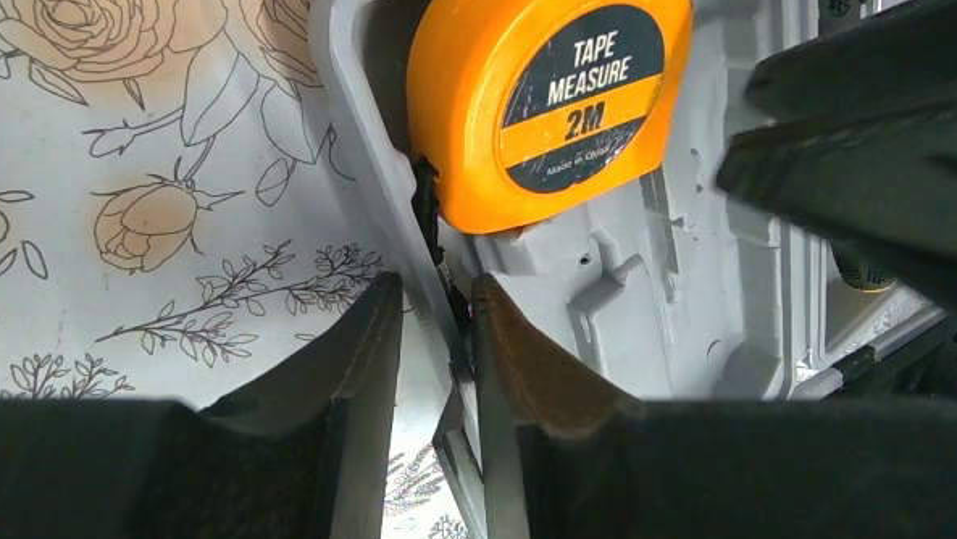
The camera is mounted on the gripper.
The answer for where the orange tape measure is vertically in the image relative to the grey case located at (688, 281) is up.
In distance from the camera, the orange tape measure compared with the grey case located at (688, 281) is closer.
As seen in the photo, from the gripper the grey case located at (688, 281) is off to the right.
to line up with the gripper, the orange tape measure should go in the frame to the left.
